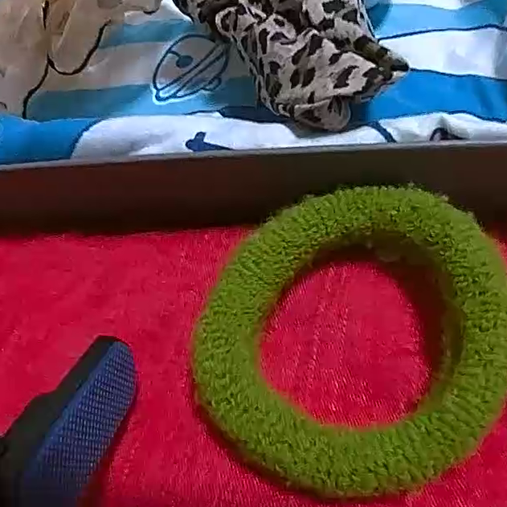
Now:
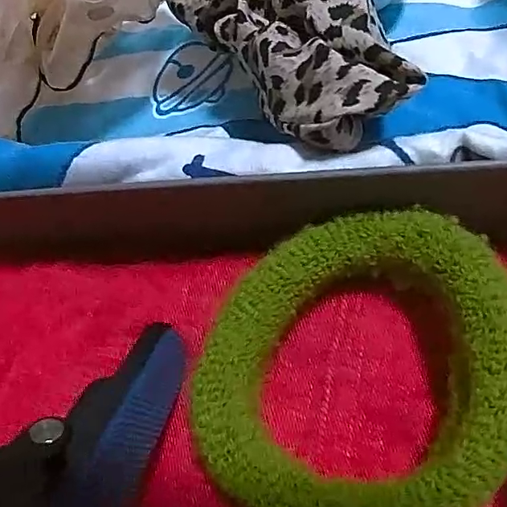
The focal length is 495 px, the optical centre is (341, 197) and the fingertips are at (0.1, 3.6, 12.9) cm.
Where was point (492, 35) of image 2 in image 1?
[472, 34]
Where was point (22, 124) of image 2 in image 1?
[29, 105]
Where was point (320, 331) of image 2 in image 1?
[308, 297]
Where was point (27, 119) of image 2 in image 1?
[33, 101]
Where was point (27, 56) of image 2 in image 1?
[37, 41]
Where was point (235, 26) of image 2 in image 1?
[235, 17]
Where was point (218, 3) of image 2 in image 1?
out of view
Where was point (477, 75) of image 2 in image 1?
[457, 70]
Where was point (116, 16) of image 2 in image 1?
[123, 6]
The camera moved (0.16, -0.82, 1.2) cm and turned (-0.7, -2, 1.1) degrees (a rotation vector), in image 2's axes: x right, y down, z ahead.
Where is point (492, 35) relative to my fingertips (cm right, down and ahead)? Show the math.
Same point in image 1: (472, 34)
Lens distortion: large, but it mostly cancels out here
With the camera's turn undone = (472, 34) rotated by (0.7, 2, -1.1) degrees = (488, 23)
Shift in y = 23 − 35 = -12 px
Pixels from centre = 23 − 197 = -174 px
Depth = (focal length × move down − pixels from centre × move ahead) ÷ shift = (495 × (-0.82) − (-174) × 1.2) ÷ (-12) = (-405.9 − (-208.8)) ÷ (-12) = -197.1 ÷ (-12) = 16.4 cm
Right of the camera ≈ 5.4 cm
Down from the camera ≈ -5.8 cm
Offset = (right, down, depth) − fingertips = (5.4, -5.8, 16.4) − (0.1, 3.6, 12.9) = (5.3, -9.4, 3.5) cm
Is that point where the fingertips would close? no
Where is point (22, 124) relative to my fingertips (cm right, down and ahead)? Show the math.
Same point in image 1: (29, 105)
Lens distortion: large, but it mostly cancels out here
With the camera's turn undone = (29, 105) rotated by (0.7, 2, -1.1) degrees = (50, 106)
Shift in x = 50 − 22 = 28 px
Pixels from centre = 50 − 341 = -291 px
Depth = (focal length × move right − pixels from centre × move ahead) ÷ shift = (495 × 0.16 − (-291) × 1.2) ÷ 28 = (79.2 − (-349.2)) ÷ 28 = 428.4 ÷ 28 = 15.3 cm
Right of the camera ≈ -11.7 cm
Down from the camera ≈ -2.6 cm
Offset = (right, down, depth) − fingertips = (-11.7, -2.6, 15.3) − (0.1, 3.6, 12.9) = (-11.8, -6.2, 2.4) cm
Is that point where the fingertips would close? no
